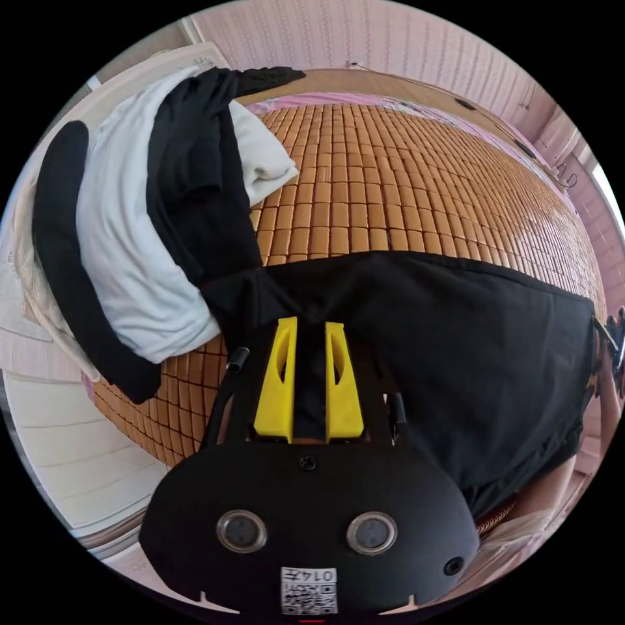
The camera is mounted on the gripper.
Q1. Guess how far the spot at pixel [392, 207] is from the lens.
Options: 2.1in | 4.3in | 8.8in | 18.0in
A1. 8.8in

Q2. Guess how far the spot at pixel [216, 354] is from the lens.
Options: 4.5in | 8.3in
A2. 8.3in

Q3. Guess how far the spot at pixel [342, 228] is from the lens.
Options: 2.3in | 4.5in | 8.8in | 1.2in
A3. 8.8in

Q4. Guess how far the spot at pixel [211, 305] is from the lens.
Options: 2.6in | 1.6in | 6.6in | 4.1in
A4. 6.6in

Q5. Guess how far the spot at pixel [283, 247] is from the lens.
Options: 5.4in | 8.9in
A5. 8.9in

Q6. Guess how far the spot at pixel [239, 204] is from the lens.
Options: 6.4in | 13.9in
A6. 6.4in

